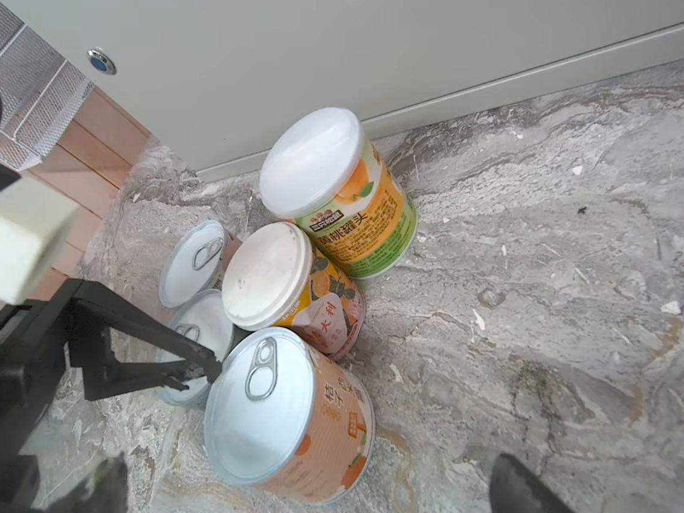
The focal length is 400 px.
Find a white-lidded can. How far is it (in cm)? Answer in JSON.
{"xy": [290, 422], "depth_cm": 19.3}
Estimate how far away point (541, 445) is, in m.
0.179
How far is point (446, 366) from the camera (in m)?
0.222
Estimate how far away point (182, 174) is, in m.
0.598
